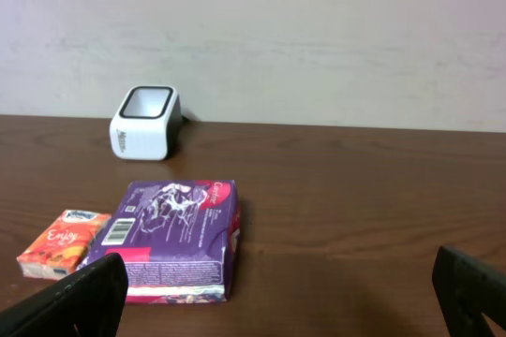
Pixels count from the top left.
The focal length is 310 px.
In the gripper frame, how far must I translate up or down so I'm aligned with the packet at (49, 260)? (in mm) Down by 116 mm.
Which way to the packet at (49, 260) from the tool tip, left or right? Left.
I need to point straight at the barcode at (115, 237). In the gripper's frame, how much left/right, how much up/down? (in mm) Left by 137 mm, down by 91 mm.
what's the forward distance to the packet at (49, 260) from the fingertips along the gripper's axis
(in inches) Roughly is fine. 5 in.
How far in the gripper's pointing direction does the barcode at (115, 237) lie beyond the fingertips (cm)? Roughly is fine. 14 cm.
